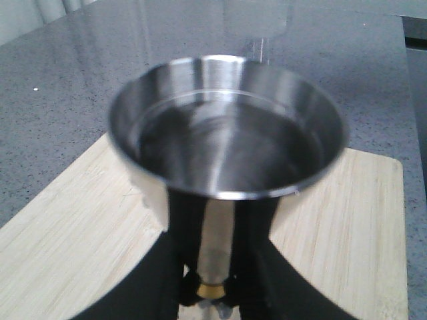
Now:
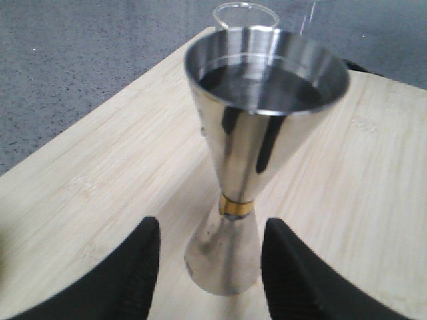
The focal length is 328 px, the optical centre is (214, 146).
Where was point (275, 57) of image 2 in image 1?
moved
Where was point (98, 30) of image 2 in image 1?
[31, 118]
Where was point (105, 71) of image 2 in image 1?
[32, 165]
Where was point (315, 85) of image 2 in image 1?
moved
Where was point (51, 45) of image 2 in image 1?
out of view
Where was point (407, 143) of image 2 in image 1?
[324, 213]
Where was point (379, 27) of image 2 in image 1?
[312, 73]
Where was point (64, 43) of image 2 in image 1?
out of view
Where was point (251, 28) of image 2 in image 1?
moved
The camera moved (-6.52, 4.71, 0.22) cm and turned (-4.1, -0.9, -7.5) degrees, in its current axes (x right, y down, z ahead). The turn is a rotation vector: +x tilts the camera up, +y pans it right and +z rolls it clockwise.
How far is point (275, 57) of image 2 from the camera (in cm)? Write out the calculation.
Match in image 1: it moved, so can't triangulate
Estimated depth ≈ 11.0 cm
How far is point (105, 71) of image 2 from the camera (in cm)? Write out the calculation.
Match in image 1: (32, 165)
Lens distortion: small
Without the rotation = (32, 165) rotated by (4.1, 0.9, 7.5) degrees = (39, 118)
Parallax in x = 39 − 105 = -66 px
Pixels from centre = 39 − 214 = -175 px
Depth = (focal length × move right − pixels from centre × move ahead) ÷ parallax = (328 × (-6.52) − (-175) × 0.22) ÷ (-66) = (-2138.56 − (-38.5)) ÷ (-66) = -2100.06 ÷ (-66) = 31.8 cm
